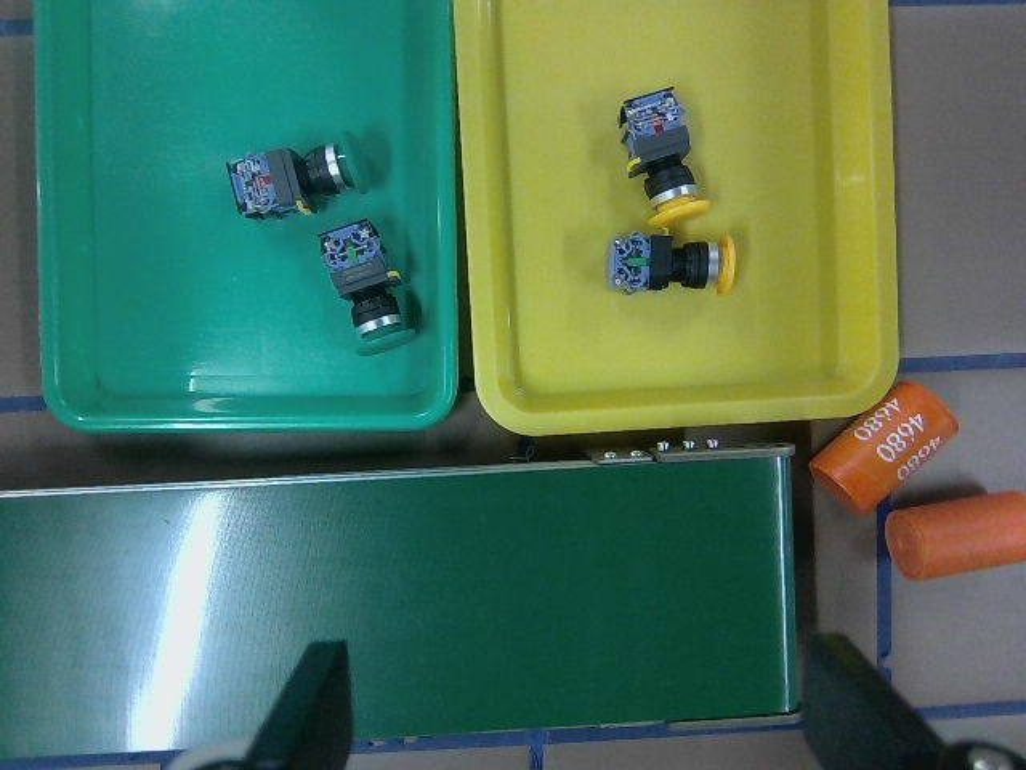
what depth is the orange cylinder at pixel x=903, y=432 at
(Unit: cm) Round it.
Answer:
Around 47 cm
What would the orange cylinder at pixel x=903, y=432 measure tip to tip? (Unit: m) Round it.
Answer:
Around 0.09 m
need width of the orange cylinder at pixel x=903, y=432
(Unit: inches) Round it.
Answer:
Around 2 in
